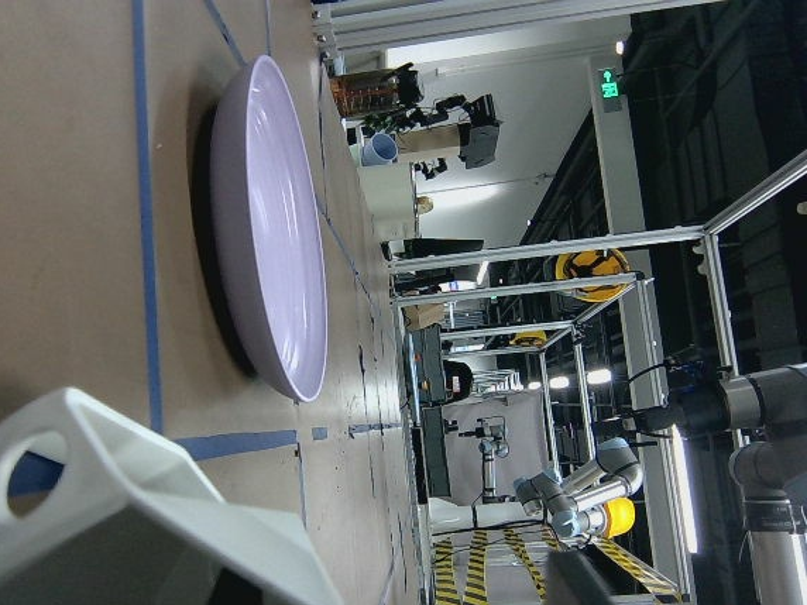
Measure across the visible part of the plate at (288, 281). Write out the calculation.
Real size ≈ 16.5 cm
Edges: (245, 68), (289, 395)
Apparent size = √((289 − 245)² + (395 − 68)²) = 330 px
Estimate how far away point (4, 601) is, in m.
0.12
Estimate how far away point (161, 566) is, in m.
0.13
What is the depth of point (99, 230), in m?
0.21
